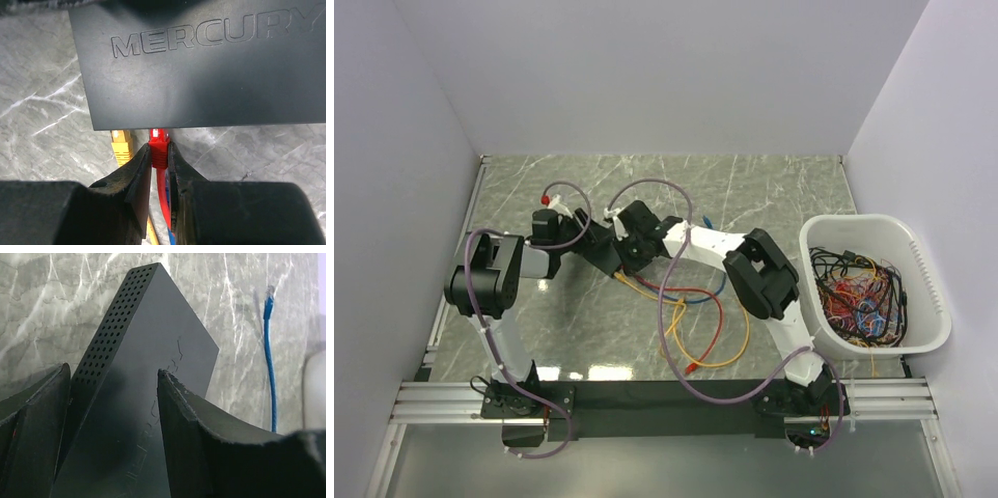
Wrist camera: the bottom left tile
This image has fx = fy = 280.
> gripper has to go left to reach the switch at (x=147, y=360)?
no
